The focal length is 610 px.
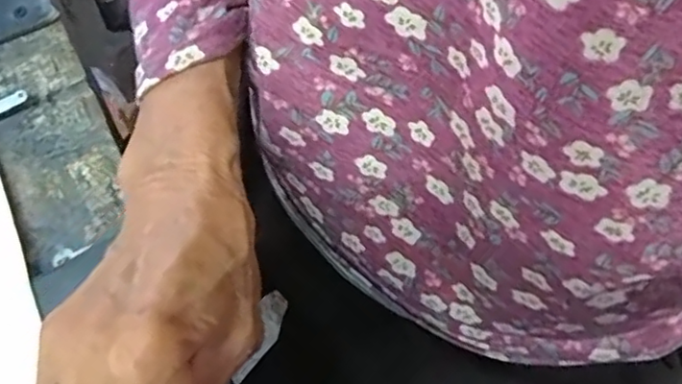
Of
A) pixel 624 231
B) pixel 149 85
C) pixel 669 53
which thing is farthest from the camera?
pixel 149 85

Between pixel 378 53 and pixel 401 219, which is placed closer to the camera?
pixel 378 53

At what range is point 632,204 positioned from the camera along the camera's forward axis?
0.614 feet

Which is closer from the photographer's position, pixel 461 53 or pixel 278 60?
pixel 461 53

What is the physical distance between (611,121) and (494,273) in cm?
9.0

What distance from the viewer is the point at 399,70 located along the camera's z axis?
0.220 m

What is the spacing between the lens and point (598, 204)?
19.0cm

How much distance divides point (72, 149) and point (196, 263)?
0.445 ft

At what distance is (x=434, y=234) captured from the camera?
258 mm

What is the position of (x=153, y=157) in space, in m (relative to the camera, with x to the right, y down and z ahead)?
(-0.071, -0.013, 0.225)

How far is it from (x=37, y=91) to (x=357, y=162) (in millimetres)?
180

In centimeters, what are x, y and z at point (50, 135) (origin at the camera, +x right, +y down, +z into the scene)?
(-14.5, -2.8, 29.7)

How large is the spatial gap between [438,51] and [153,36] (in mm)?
119

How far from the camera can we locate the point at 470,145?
214mm

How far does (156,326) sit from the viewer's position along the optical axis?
0.176 metres

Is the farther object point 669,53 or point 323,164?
point 323,164

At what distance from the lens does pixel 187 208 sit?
8.26 inches

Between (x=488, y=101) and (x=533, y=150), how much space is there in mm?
21

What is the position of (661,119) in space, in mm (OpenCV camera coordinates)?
(89, -21, 172)

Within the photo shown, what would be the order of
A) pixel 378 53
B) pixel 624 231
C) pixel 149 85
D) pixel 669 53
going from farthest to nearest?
1. pixel 149 85
2. pixel 378 53
3. pixel 624 231
4. pixel 669 53

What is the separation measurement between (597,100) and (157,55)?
0.165 metres

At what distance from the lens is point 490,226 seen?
0.742 feet

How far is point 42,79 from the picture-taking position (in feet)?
1.025
